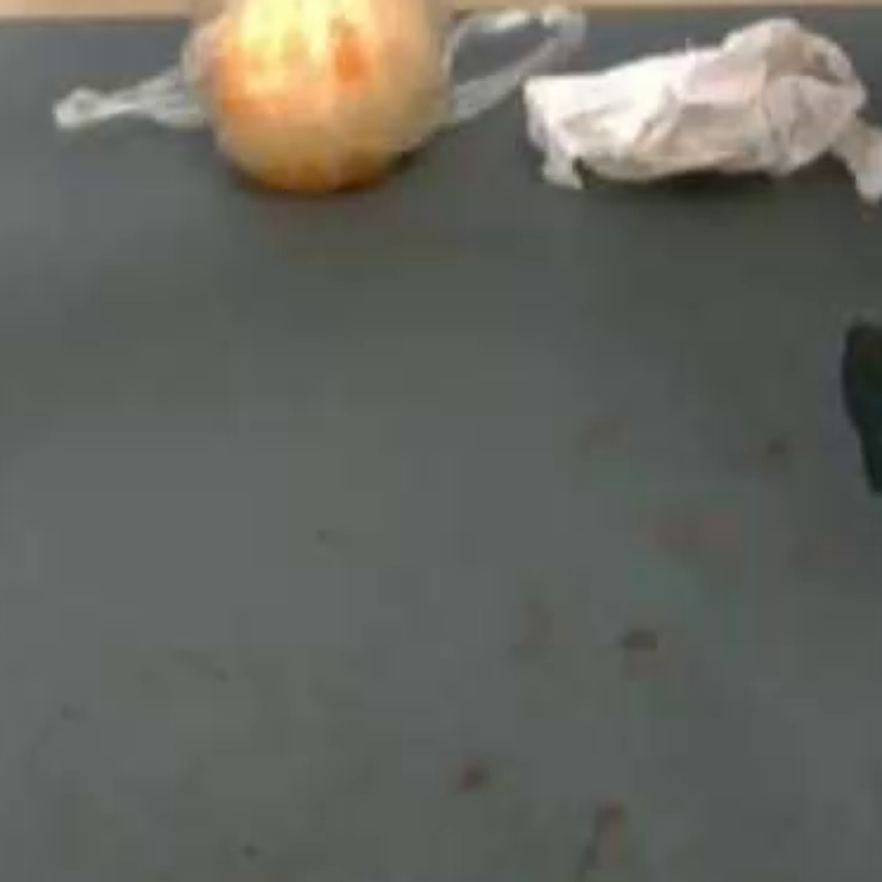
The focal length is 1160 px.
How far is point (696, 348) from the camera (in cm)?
28.3
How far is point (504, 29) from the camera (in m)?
0.458
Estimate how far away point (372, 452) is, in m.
0.272
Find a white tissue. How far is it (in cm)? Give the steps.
Position in the image: (764, 102)
Endpoints: (525, 97), (861, 111)
Span in the image = sqrt((861 - 525)^2 + (111 - 97)^2) = 336 px
Actual span: about 9.7 cm
Distance from the camera = focal length * actual span / span in the image = 1160 * 9.7 / 336 = 33.5 cm
